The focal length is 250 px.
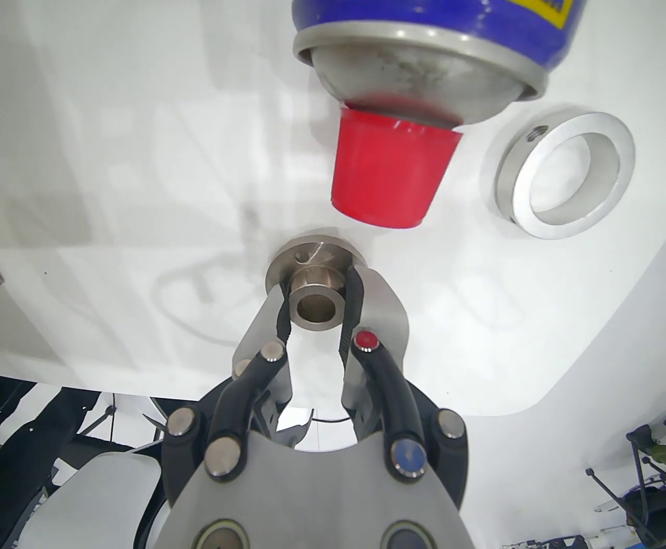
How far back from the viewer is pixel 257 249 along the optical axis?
0.462 feet

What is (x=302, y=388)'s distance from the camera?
0.215 meters

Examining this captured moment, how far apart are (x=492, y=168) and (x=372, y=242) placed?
0.212 feet

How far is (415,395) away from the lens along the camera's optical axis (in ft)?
0.258

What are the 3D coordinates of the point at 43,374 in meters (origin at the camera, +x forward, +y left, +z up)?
(0.236, 0.279, -0.093)

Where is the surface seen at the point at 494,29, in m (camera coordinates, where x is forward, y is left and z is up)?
(0.037, -0.029, 0.043)

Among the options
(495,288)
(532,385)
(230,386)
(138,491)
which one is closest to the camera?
(230,386)

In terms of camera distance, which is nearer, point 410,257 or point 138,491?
point 410,257

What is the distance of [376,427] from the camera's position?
71 mm

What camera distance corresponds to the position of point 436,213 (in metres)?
0.121

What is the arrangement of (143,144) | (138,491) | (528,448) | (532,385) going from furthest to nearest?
(528,448)
(138,491)
(532,385)
(143,144)

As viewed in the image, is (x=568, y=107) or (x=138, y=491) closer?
(x=568, y=107)

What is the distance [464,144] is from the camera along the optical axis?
103 millimetres

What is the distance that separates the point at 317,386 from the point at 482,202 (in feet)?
0.582

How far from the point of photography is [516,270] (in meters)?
0.135

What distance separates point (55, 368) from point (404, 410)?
32.3 cm

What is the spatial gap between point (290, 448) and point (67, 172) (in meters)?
0.169

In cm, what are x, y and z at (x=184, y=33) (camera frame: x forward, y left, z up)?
(8.7, 5.3, 9.5)

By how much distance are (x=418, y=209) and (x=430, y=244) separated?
0.202 feet

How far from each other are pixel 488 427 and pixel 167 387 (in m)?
1.717

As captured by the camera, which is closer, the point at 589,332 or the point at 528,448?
the point at 589,332

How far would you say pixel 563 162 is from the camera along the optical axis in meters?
0.102

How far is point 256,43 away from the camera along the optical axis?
8.8 cm
